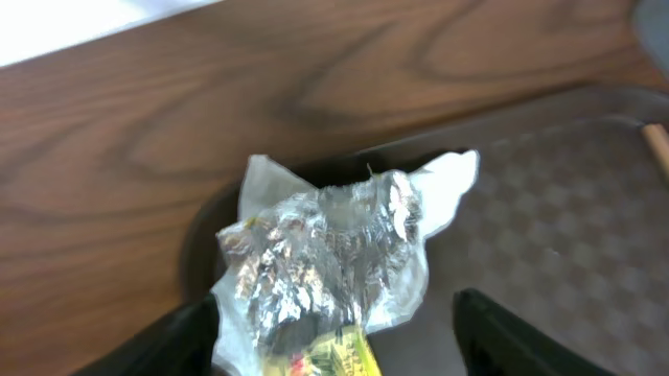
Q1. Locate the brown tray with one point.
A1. (544, 209)

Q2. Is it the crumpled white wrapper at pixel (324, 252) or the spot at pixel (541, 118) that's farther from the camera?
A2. I'd go with the spot at pixel (541, 118).

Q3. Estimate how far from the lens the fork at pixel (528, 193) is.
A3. I don't see the fork anywhere in the frame.

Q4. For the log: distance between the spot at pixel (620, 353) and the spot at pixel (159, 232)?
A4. approx 9.9 inches

